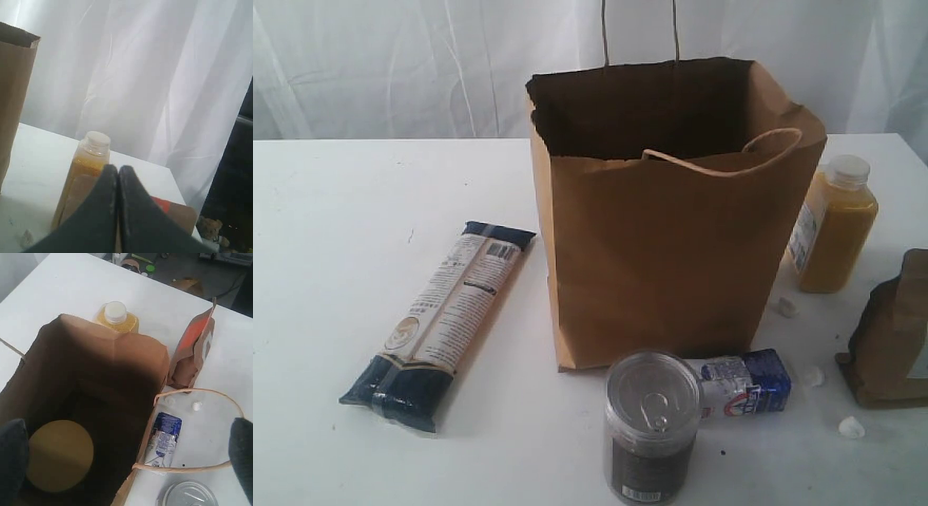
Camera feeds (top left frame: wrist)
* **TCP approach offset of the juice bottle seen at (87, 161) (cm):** 22.0
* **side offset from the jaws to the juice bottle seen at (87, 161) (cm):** left: 3.9
